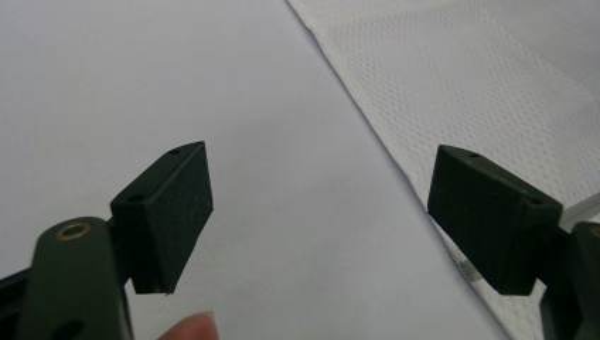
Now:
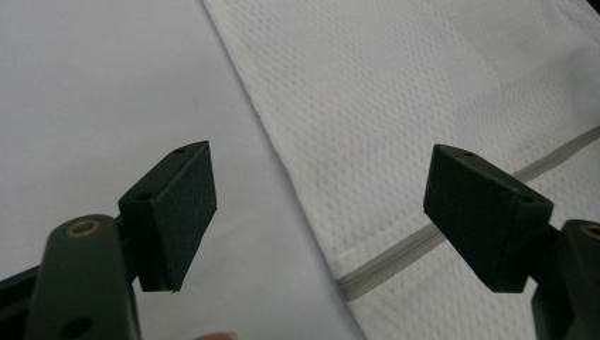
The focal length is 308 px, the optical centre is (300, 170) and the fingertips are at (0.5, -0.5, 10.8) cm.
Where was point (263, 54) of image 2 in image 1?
[373, 89]
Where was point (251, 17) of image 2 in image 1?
[360, 61]
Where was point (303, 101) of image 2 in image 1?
[410, 122]
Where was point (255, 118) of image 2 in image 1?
[374, 137]
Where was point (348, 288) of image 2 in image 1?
[469, 270]
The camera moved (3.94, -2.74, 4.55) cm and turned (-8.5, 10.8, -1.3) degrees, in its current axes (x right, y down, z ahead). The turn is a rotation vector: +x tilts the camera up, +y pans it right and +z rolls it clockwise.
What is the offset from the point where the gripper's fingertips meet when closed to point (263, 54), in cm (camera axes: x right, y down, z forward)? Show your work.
Match in image 1: (373, 89)
Lens distortion: small
Corrected for the turn = (373, 89) rotated by (8.5, -10.8, 1.3) degrees = (318, 42)
Disparity in x = 318 - 263 = 55 px
Pixels from centre = 318 - 300 = 18 px
Depth = (focal length * move right - pixels from centre * move ahead) / disparity = (308 * 3.94 - 18 * 4.55) / 55 = (1213.52 - 81.9) / 55 = 1131.62 / 55 = 20.6 cm
Right of the camera = (x - centre x) * depth / focal length = (263 - 300) * 20.6 / 308 = -2.5 cm
Down from the camera = (y - centre y) * depth / focal length = (54 - 170) * 20.6 / 308 = -7.8 cm
From the fingertips = (right, down, depth) - fingertips = (-2.5, -7.8, 20.6) - (0.5, -0.5, 10.8) = (-3.0, -7.3, 9.8) cm
Between the fingers? no
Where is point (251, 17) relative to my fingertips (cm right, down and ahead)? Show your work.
Match in image 1: (360, 61)
Lens distortion: small
Corrected for the turn = (360, 61) rotated by (8.5, -10.8, 1.3) degrees = (306, 10)
Disparity in x = 306 - 251 = 55 px
Pixels from centre = 306 - 300 = 6 px
Depth = (focal length * move right - pixels from centre * move ahead) / disparity = (308 * 3.94 - 6 * 4.55) / 55 = (1213.52 - 27.3) / 55 = 1186.22 / 55 = 21.6 cm
Right of the camera = (x - centre x) * depth / focal length = (251 - 300) * 21.6 / 308 = -3.4 cm
Down from the camera = (y - centre y) * depth / focal length = (17 - 170) * 21.6 / 308 = -10.7 cm
From the fingertips = (right, down, depth) - fingertips = (-3.4, -10.7, 21.6) - (0.5, -0.5, 10.8) = (-3.9, -10.2, 10.8) cm
Between the fingers? no
